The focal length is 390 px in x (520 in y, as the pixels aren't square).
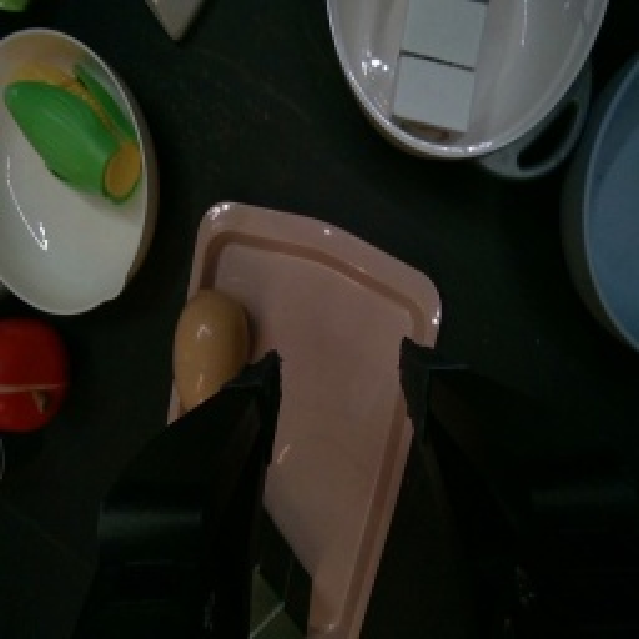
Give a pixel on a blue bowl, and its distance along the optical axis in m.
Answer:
[612, 200], 0.221 m

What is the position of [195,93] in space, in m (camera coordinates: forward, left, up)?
(0.249, 0.080, 0.107)

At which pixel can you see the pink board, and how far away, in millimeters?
(320, 313), 249 millimeters

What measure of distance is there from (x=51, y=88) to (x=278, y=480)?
8.72 inches

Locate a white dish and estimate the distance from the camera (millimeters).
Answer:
[517,76], 204 millimeters

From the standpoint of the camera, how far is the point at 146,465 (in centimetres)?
7.9

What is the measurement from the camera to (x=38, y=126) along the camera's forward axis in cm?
21.7

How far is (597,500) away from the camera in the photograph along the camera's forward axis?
0.071 meters

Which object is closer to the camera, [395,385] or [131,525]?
[131,525]

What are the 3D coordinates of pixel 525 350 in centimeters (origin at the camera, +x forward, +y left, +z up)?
(23.8, -12.4, -1.5)

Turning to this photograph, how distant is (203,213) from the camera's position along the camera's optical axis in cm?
25.6

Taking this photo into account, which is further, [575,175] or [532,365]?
[532,365]

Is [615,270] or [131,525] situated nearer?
[131,525]

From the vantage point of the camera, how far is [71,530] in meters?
0.295

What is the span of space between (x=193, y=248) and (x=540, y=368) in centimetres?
22.7

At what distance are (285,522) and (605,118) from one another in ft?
0.823

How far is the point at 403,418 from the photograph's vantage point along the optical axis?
24.1cm

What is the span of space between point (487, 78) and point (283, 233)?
0.430 feet

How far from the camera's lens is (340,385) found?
25.1 centimetres

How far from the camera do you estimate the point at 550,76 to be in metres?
0.189
